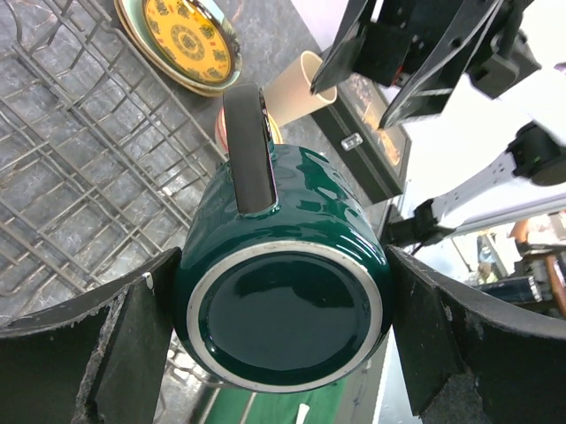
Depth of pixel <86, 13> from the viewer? 16.3 inches
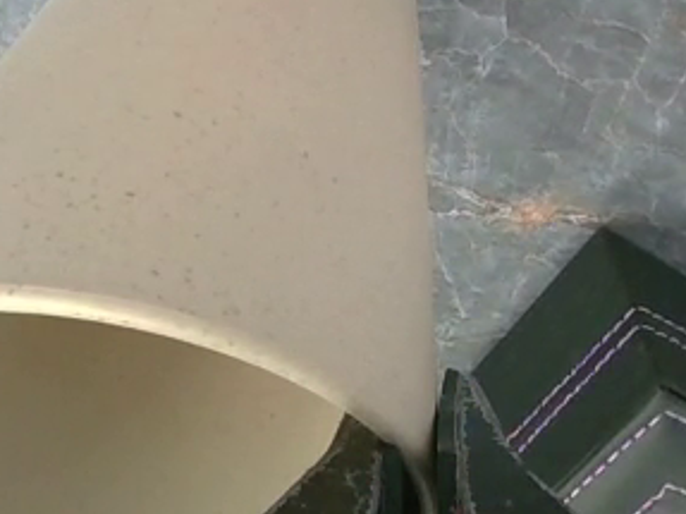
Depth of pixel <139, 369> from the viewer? 6.8 inches
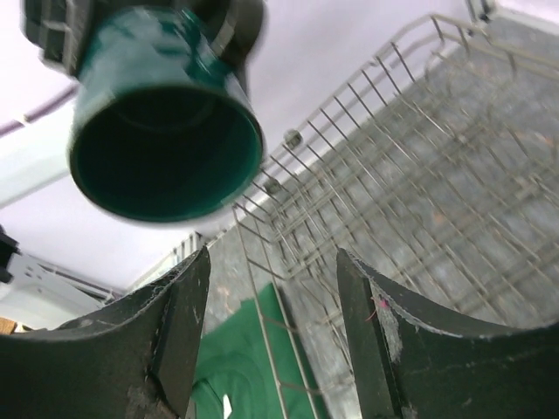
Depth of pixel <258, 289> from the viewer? 23.0 inches
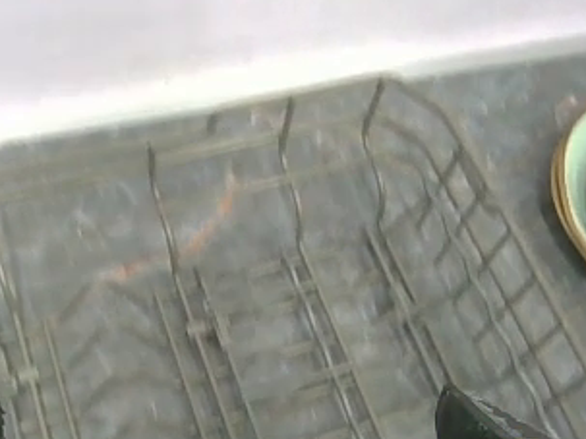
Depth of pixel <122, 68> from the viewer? 20.9 inches
